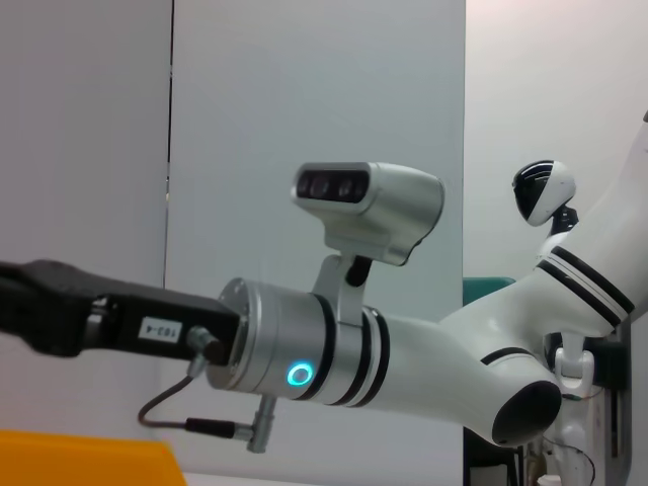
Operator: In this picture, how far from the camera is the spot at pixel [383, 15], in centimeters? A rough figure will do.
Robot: 80
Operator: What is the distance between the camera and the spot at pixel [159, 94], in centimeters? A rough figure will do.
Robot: 83
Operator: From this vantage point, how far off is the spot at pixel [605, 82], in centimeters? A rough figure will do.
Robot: 234
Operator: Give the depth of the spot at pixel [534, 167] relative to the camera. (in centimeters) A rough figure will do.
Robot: 205
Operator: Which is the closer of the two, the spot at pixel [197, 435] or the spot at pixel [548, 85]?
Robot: spot at pixel [197, 435]
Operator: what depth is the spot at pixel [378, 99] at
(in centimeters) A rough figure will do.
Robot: 79
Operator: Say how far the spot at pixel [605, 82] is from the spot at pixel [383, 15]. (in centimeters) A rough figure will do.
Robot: 187
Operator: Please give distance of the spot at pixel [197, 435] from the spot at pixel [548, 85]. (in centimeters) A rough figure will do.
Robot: 207
